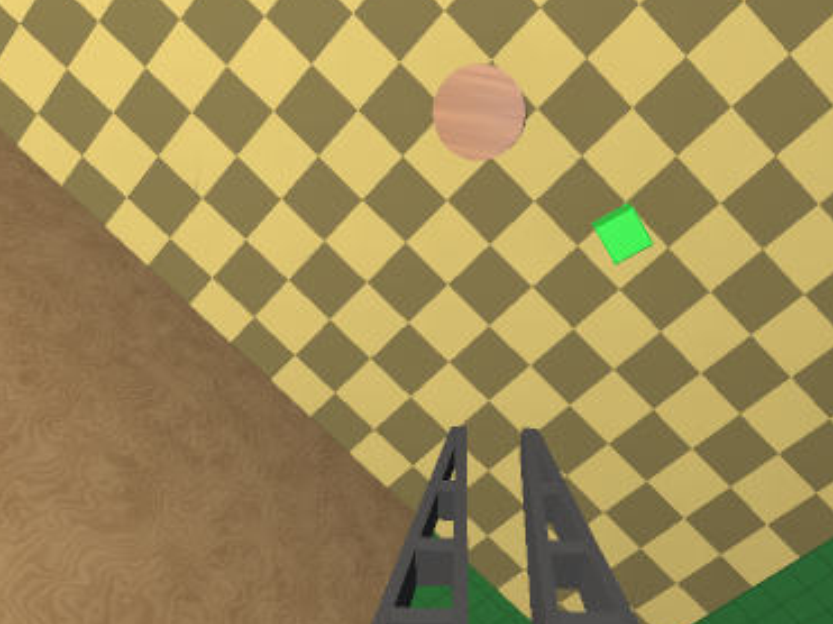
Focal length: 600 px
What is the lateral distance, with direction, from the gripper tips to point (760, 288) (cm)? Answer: 15.7 centimeters to the right
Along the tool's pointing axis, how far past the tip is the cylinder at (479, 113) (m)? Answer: 0.197 meters
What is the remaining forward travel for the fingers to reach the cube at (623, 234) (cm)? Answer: 17.8 centimeters
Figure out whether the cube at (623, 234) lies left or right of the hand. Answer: right
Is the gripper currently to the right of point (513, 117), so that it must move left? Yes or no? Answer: no
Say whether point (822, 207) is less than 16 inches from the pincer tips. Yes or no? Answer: yes
